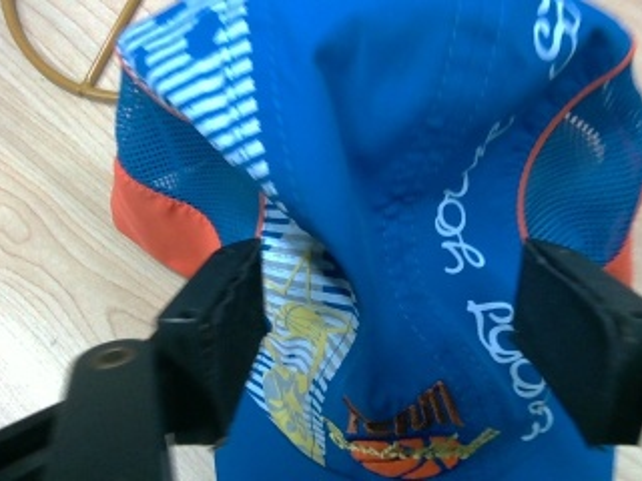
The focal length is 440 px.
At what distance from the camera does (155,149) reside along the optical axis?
14.8 cm

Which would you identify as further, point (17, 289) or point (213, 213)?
point (17, 289)

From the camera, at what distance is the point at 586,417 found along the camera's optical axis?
0.231 ft

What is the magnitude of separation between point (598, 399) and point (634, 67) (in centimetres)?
18.2

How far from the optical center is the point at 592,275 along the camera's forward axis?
0.248 feet

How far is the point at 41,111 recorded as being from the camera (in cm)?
21.8

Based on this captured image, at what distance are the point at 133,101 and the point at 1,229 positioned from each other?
117 mm

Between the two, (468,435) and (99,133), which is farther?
(99,133)

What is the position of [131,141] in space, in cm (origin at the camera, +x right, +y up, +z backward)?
(-6.2, 3.3, -14.8)

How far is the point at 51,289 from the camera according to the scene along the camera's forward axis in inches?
7.87

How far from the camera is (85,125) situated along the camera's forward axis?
0.700 feet

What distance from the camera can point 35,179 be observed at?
0.694 ft

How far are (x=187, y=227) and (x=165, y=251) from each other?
1.9cm

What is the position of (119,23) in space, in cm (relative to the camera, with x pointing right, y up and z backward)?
(-9.8, 10.7, -22.1)

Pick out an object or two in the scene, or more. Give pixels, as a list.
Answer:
- cap [412,201]

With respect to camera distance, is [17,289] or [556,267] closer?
[556,267]

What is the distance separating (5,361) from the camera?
196 mm
